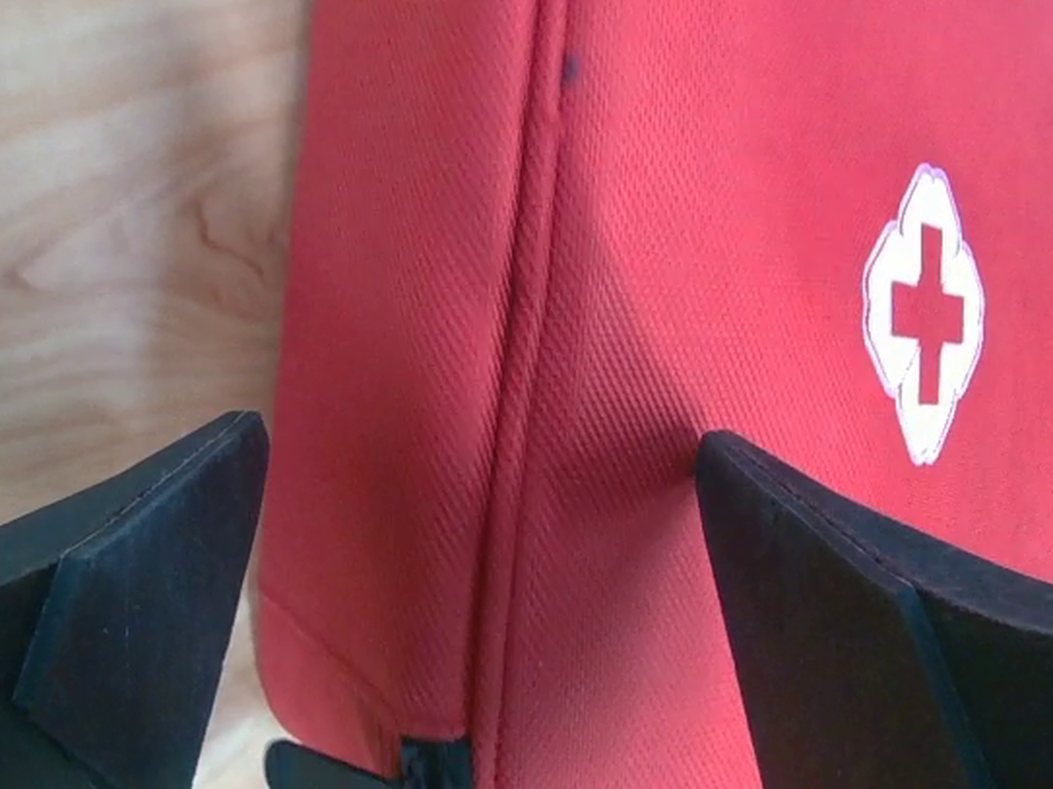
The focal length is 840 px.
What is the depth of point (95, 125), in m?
0.180
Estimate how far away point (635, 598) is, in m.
0.142
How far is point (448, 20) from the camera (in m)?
0.146
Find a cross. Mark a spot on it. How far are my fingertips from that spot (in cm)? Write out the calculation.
Where the fingertips would meet: pixel (476, 437), depth ≈ 14.9 cm
Cross: pixel (925, 309), depth ≈ 19.0 cm
Forward = object depth - fingertip depth = 19.0 - 14.9 = 4.1 cm
Right of the fingertips ≈ 10.2 cm
Down from the fingertips ≈ -2.4 cm
Total distance = √(forward² + right² + down²) = √(4.1² + 10.2² + (-2.4)²) = 11.3 cm
